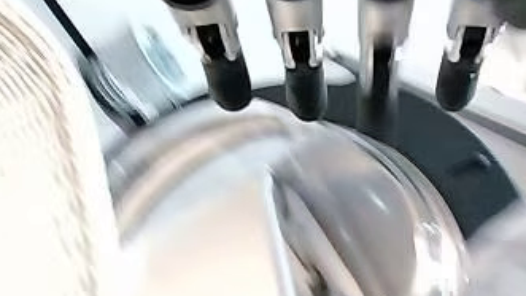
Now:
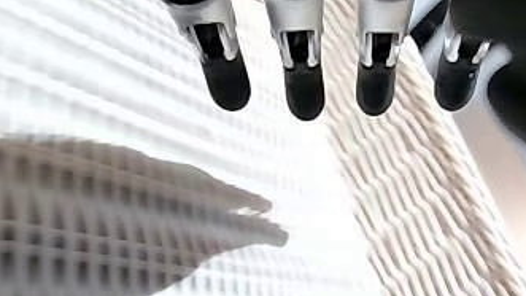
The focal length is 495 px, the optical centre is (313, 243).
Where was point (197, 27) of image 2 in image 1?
on the gripper
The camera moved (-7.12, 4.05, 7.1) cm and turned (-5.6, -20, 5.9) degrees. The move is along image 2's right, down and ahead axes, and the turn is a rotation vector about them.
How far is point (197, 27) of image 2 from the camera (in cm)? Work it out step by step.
Same point in image 1: it moves with the camera, so can't triangulate
Estimated depth ≈ 12.4 cm
